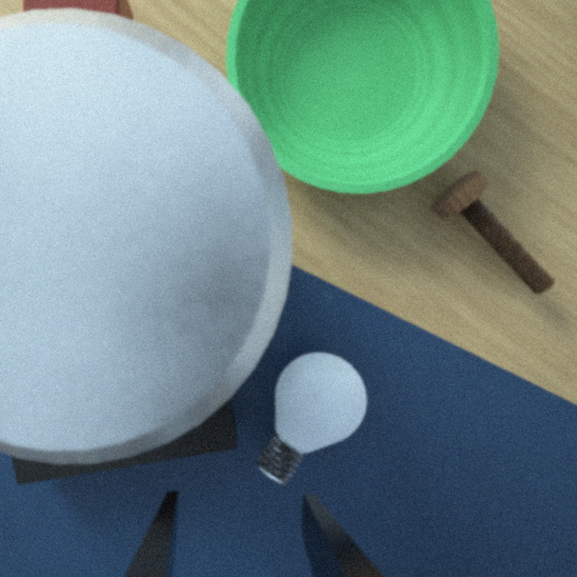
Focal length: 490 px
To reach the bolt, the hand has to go right.
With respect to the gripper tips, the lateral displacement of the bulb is 25 mm to the right.
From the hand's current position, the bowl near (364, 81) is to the right.
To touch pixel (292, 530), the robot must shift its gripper 25 mm to the right, 43 mm down and 64 mm forward.
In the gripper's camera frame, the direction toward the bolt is up.
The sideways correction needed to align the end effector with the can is 30 mm to the left.
